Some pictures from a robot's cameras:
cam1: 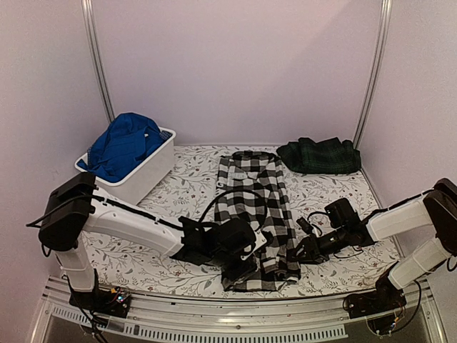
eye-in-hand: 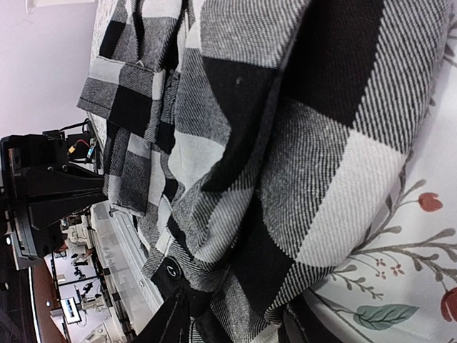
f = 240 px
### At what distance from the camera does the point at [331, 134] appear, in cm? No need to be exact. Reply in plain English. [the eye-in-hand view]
Its depth is about 5 cm.

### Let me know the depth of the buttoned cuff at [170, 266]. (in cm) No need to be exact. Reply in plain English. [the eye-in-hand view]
About 11 cm from the camera.

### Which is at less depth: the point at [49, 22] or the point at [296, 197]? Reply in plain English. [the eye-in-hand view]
That would be the point at [296, 197].

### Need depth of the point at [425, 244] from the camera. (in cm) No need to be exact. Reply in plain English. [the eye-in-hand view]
I'd say 5 cm.

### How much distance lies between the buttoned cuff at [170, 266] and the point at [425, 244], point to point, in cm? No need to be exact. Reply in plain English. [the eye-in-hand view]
Estimated: 11 cm.

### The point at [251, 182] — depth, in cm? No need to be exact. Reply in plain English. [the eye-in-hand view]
Approximately 8 cm.

